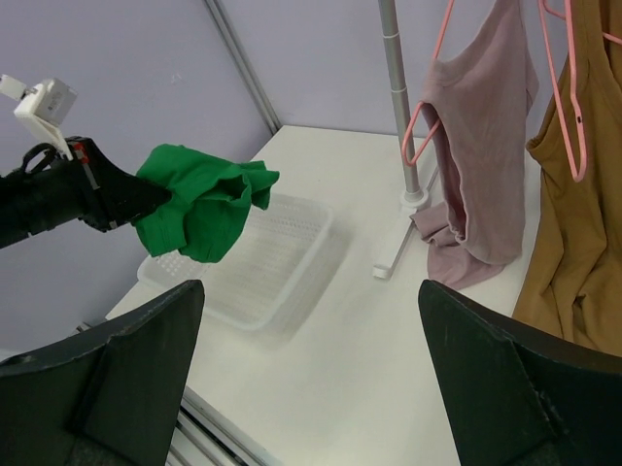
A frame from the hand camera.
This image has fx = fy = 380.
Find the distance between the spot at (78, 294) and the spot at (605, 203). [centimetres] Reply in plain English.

About 99.1 cm.

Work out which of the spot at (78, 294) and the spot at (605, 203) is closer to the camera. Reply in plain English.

The spot at (605, 203), by the look of it.

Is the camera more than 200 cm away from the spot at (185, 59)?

No

